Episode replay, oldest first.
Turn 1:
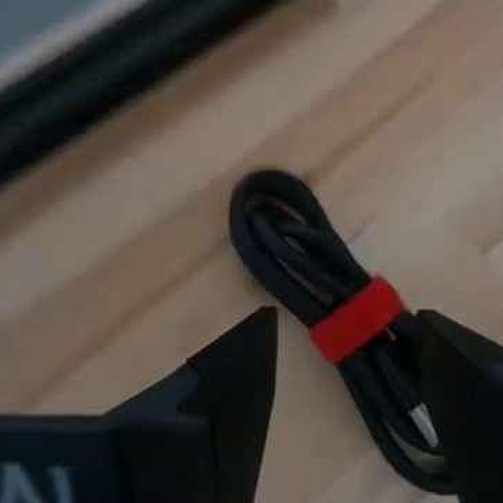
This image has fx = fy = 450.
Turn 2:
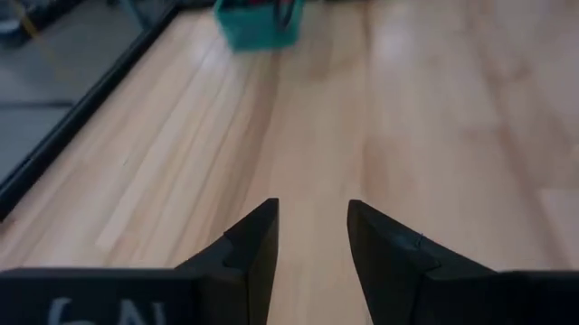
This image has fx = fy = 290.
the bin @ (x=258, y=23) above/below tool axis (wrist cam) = 0.107 m up
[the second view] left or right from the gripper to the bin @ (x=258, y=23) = left
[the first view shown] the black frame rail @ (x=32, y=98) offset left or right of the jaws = 0.103 m to the left
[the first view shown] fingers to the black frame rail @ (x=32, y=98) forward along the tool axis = 0.060 m
